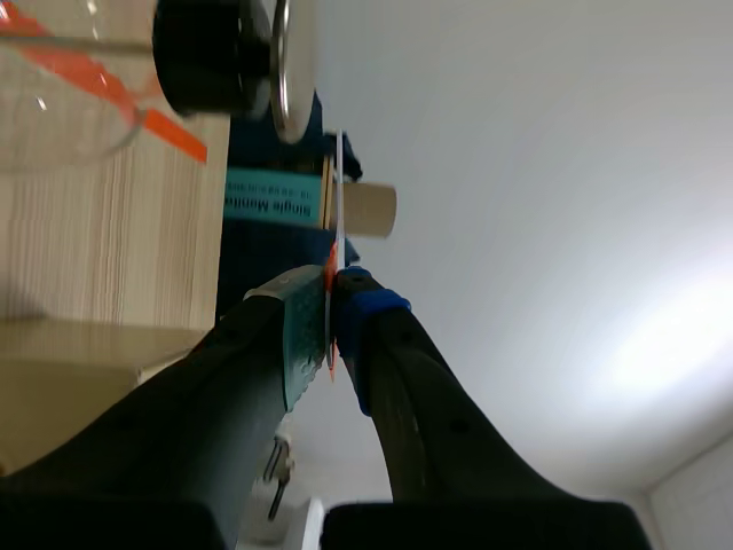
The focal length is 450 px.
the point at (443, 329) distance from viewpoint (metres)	1.51
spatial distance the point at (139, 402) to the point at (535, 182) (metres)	1.17
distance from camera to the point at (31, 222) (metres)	0.23
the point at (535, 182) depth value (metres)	1.12
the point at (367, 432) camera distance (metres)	2.05
